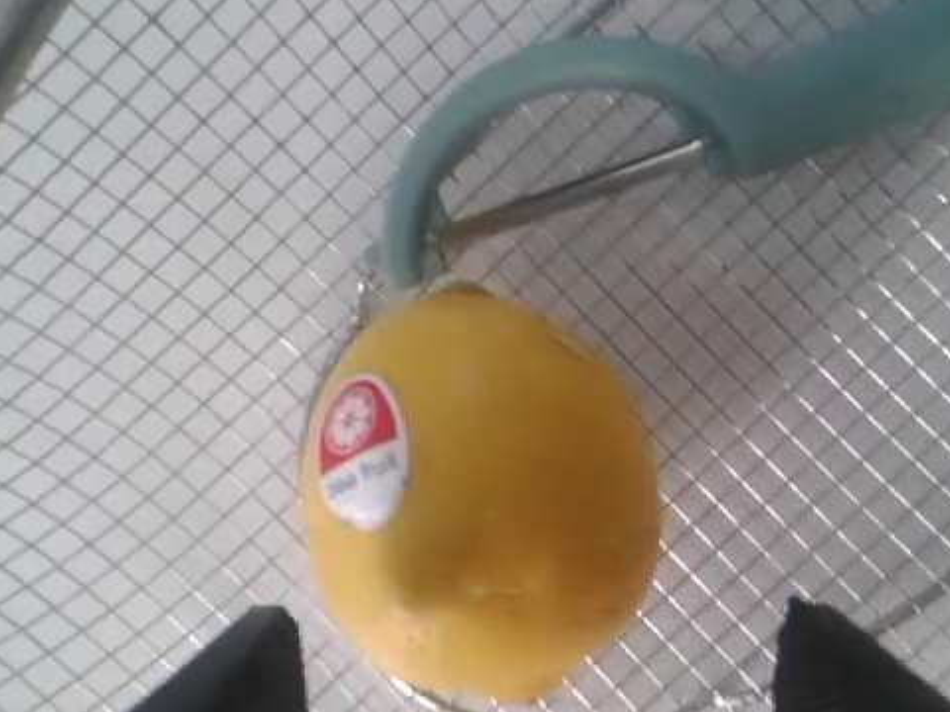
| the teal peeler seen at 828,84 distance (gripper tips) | 11 centimetres |
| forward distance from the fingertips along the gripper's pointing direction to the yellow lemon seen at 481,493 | 2 centimetres |
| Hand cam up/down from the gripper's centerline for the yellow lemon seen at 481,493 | Up |
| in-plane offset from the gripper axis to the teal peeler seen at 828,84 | 5 centimetres to the right / 7 centimetres up |
